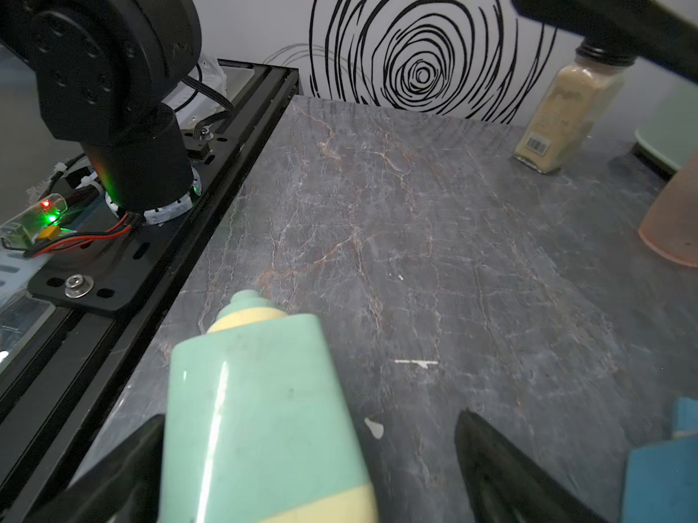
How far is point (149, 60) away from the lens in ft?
0.449

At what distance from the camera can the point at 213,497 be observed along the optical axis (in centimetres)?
6.6

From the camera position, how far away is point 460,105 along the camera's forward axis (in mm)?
457

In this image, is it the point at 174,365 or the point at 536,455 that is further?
the point at 536,455

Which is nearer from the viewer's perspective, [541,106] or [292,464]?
[292,464]

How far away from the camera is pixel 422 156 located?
1.078ft

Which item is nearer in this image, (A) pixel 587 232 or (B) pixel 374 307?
(B) pixel 374 307

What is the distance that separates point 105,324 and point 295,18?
1.406 feet

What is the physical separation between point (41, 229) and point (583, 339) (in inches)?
14.47

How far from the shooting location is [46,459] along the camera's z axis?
0.400ft

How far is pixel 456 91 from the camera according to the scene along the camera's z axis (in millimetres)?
445

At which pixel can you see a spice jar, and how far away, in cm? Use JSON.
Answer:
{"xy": [563, 114], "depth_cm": 29.4}

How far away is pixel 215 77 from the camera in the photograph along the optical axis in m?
0.369

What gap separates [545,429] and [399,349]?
0.269ft

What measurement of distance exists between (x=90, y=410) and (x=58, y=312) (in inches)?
2.74

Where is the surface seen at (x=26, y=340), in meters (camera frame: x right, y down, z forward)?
(-0.186, 0.043, 0.149)

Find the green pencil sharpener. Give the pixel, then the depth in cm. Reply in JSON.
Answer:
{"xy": [260, 408], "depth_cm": 7.9}

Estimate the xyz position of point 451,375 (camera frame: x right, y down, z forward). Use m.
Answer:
(0.059, 0.062, 0.179)

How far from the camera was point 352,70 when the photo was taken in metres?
0.435
